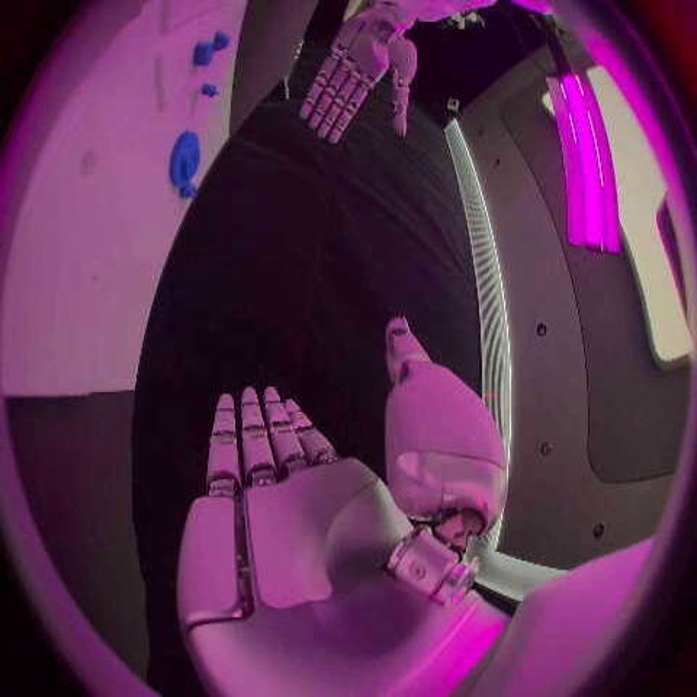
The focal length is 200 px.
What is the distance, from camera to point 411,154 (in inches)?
47.43

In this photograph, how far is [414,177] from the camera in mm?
1154

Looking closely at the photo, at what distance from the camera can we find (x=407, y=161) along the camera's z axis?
3.745ft

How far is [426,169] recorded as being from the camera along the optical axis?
1296 millimetres

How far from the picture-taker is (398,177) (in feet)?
3.408

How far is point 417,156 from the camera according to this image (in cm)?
125.9

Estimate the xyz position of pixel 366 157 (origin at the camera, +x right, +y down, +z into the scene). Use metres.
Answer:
(0.126, -0.852, 0.898)

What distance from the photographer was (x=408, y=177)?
1110 mm

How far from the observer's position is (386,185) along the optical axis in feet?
3.145

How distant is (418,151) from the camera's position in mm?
1289
